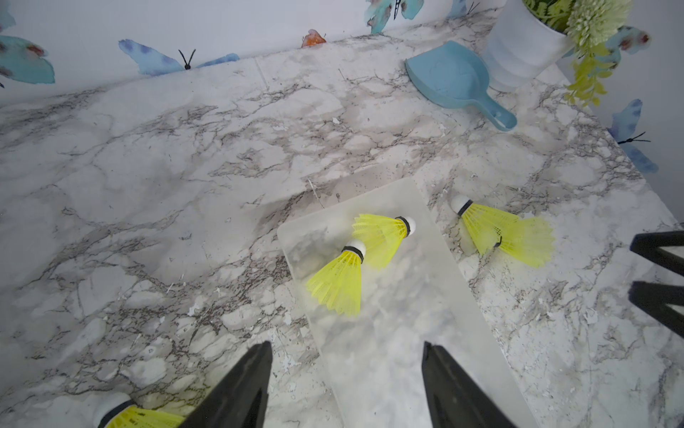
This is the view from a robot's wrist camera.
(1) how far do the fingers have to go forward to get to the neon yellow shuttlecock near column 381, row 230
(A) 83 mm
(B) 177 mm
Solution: B
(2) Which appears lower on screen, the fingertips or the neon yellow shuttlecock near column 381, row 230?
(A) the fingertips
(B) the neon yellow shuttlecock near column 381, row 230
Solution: A
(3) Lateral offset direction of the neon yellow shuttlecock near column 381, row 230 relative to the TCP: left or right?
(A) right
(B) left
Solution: A
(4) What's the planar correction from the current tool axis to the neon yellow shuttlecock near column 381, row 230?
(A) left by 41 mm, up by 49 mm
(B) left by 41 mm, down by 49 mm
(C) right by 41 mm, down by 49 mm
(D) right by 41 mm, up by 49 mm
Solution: C
